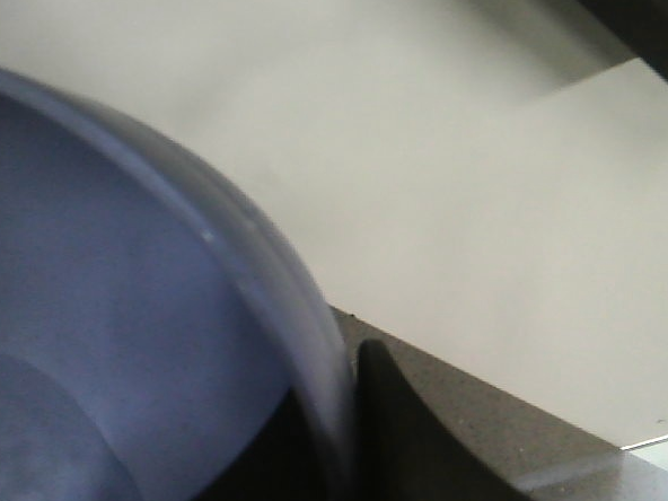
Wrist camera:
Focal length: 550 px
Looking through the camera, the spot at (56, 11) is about 296 millimetres away.
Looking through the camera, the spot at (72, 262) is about 161 millimetres away.
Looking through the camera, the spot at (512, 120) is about 332 millimetres away.
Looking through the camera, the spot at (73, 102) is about 137 millimetres away.
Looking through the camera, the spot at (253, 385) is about 153 millimetres away.
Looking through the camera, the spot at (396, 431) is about 80 millimetres away.
